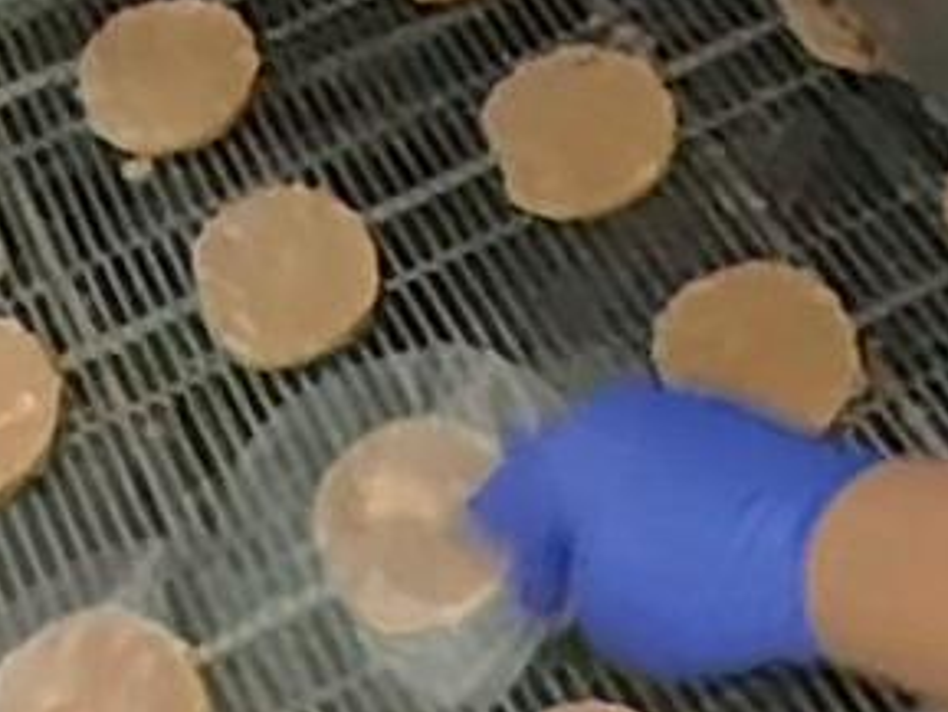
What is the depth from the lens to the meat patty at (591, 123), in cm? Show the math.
Edges: (482, 131), (679, 131)
True span across the view ≈ 6.8 cm
Apparent span = 679 - 482 = 197 px
Focal length ≈ 2300 px
Depth = focal length * true span / apparent span = 2300 * 6.8 / 197 = 79.4 cm
